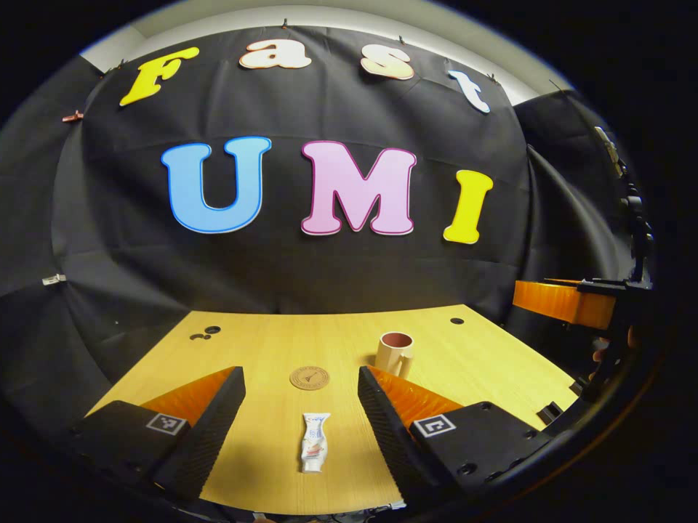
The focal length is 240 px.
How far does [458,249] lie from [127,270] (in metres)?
1.16

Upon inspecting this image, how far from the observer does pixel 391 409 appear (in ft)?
0.30

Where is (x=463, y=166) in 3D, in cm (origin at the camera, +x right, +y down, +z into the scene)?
(42.5, -37.6, 69.7)

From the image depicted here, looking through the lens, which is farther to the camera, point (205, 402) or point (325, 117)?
point (325, 117)

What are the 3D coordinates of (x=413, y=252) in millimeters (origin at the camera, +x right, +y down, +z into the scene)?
(219, -35, 767)

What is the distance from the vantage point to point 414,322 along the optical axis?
773mm

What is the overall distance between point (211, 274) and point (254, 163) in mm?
406

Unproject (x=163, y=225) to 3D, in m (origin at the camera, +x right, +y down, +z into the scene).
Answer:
(-0.542, -0.129, 0.522)

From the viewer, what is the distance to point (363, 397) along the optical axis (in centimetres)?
12.7

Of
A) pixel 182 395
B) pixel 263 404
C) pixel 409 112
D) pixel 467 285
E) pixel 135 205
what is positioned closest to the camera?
pixel 182 395

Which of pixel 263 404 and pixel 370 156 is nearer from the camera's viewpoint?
pixel 263 404

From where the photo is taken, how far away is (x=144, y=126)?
1.278ft

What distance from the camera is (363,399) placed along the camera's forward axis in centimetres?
12.7

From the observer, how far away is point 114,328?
43.7 centimetres

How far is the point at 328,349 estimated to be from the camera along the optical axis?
0.57 meters

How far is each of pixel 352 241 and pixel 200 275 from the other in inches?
19.56

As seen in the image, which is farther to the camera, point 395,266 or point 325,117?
point 395,266

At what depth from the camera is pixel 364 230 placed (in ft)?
2.29

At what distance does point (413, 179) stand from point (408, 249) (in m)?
0.26

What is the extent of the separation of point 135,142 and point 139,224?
0.33m

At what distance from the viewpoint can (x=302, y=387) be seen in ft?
1.34

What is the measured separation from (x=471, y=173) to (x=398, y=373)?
756 mm

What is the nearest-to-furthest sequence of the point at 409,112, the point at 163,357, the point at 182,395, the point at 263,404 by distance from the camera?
1. the point at 182,395
2. the point at 263,404
3. the point at 163,357
4. the point at 409,112
